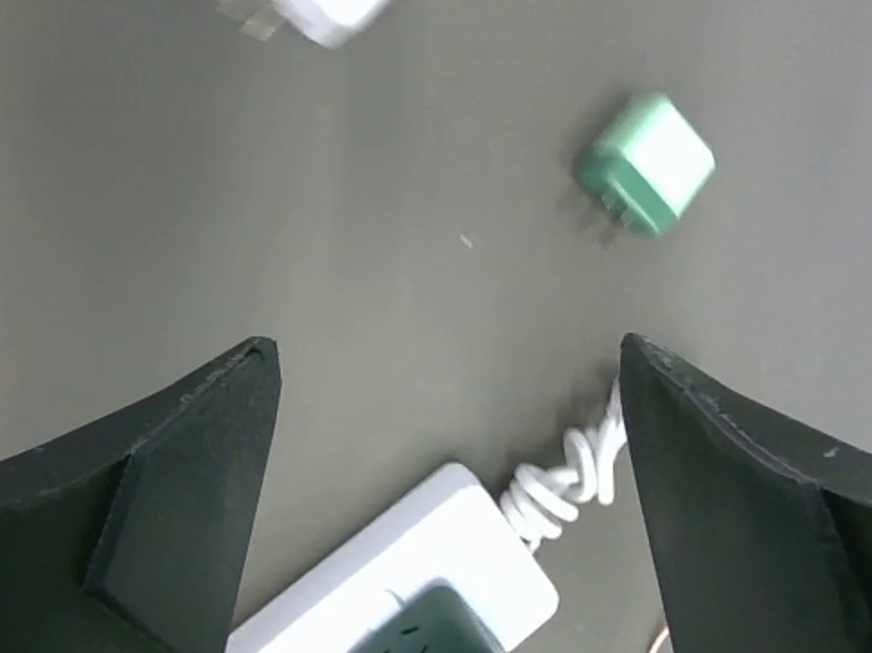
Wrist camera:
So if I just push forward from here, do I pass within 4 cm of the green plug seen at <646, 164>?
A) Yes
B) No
B
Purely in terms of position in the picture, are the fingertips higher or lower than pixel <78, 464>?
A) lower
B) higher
B
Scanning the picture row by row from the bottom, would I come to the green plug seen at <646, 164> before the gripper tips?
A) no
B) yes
A
